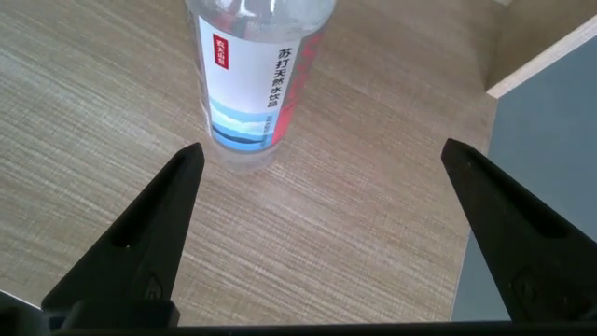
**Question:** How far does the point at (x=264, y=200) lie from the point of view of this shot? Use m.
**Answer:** 0.241 m

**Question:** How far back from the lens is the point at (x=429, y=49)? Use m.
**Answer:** 0.329 m

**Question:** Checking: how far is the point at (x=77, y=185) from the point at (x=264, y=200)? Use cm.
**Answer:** 13.4 cm

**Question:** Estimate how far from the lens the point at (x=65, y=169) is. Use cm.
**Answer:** 21.8 cm

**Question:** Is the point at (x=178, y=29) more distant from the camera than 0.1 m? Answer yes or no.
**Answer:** yes

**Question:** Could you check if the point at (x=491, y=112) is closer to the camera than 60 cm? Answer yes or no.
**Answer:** yes

